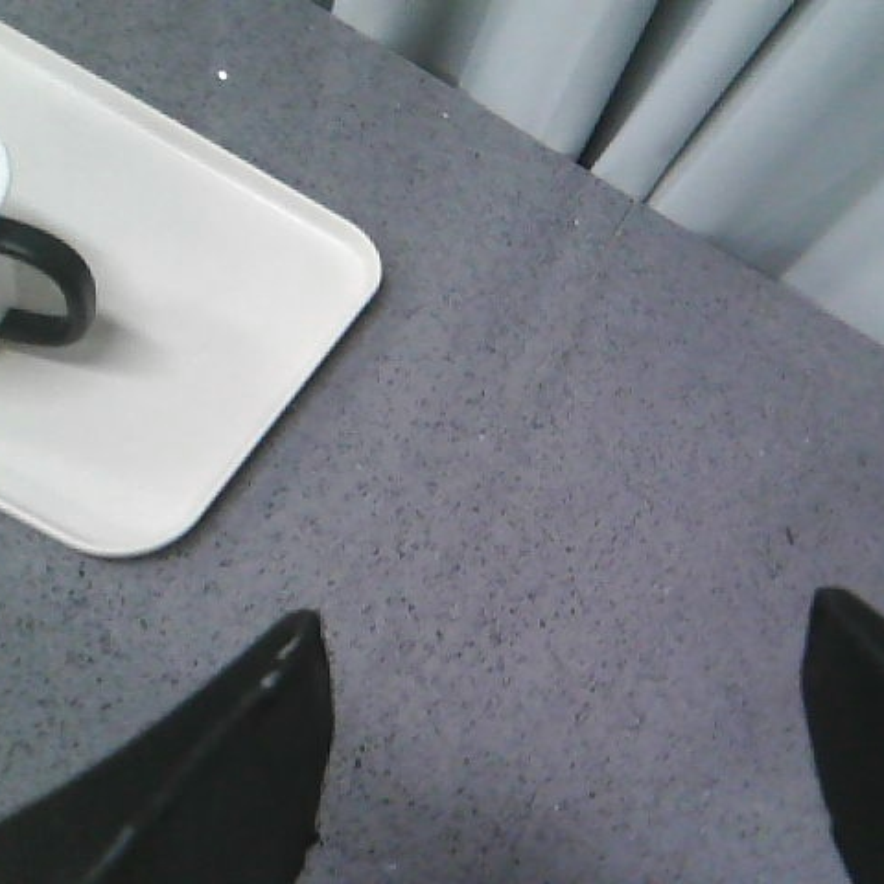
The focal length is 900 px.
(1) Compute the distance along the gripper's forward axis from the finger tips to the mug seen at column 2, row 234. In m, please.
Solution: 0.238 metres
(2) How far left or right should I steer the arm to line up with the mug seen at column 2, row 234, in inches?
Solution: 8.2 inches to the left
